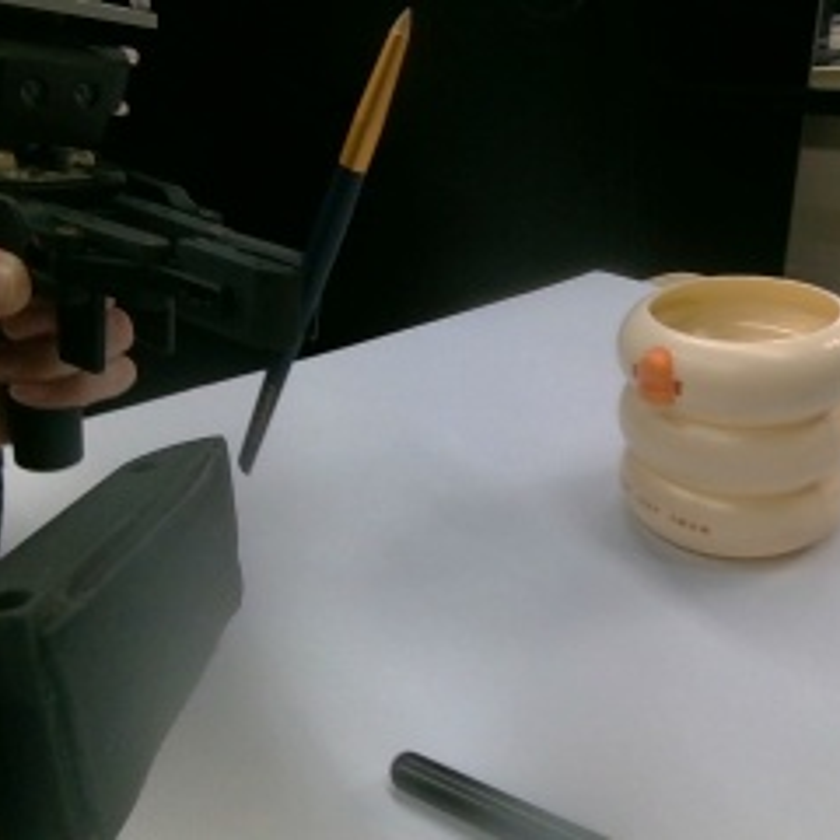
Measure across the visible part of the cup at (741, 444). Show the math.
Physical span ≈ 12.9 cm
Edges: (737, 558), (748, 278)
Apparent span = √((748 − 737)² + (558 − 278)²) = 280 px
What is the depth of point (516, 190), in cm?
105.6
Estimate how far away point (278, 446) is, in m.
0.457
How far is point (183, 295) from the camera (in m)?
0.217
